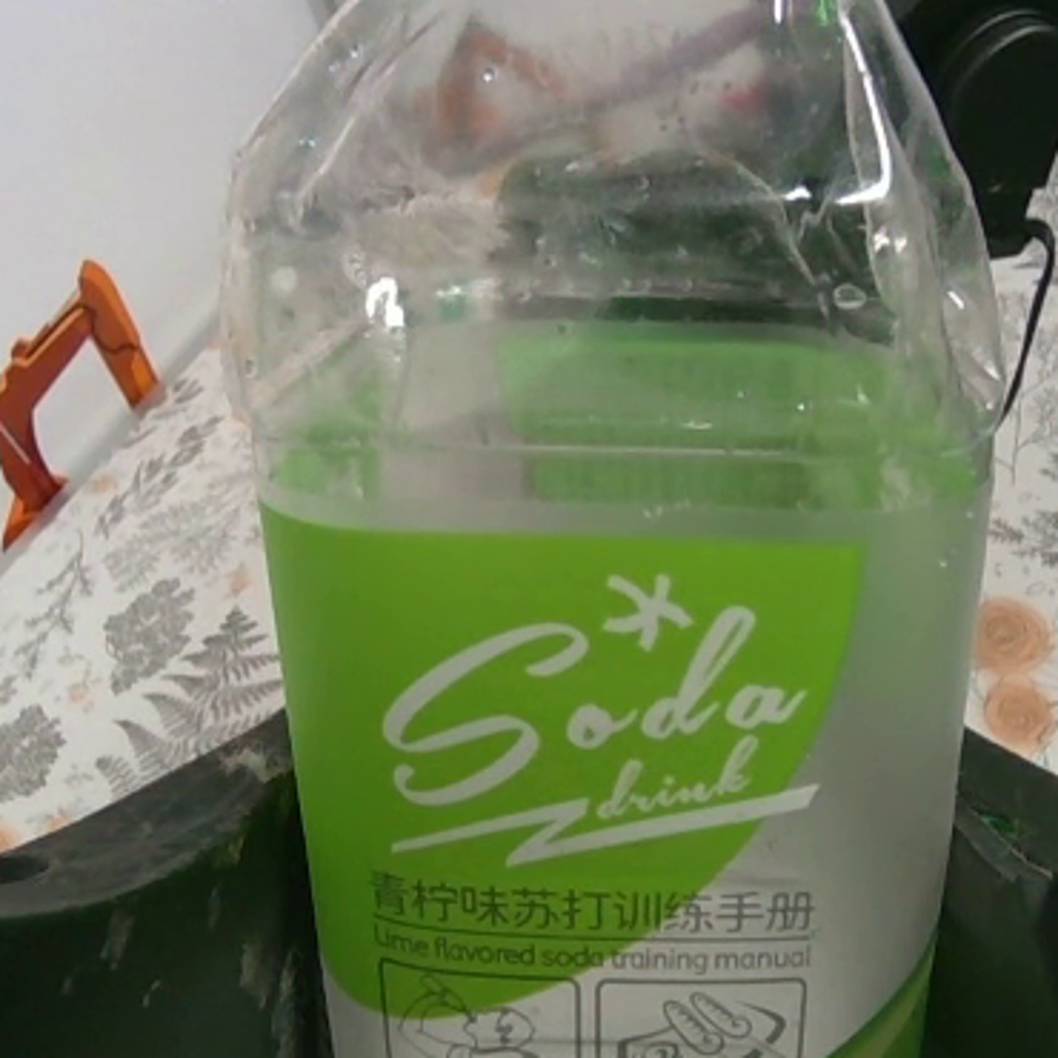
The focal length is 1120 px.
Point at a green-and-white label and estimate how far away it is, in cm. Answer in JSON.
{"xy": [616, 967], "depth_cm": 7.8}
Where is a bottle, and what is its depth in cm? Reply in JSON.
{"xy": [610, 310], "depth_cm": 7.0}
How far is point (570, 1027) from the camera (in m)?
0.080
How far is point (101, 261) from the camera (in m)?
0.751
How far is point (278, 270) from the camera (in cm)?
7.4
